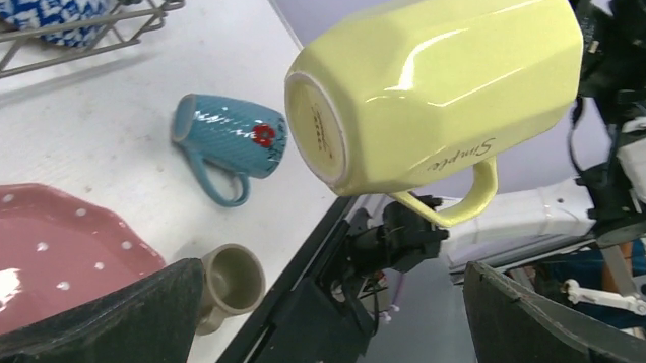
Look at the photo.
Q1. Given that the blue mug won't move, must the pink plate @ <28, 252> go left or right to reach it?
A1. right

Q2. Is the blue mug too wide to fit between gripper fingers opened all the way to 4.8 cm? Return a boolean.
A2. True

Q3. Seen from the camera, does the blue mug appear farther or closer than the pink plate @ <28, 252>?
A3. farther

Q4. Against the blue mug, is the pink plate @ <28, 252> down or up in the picture?
A4. down

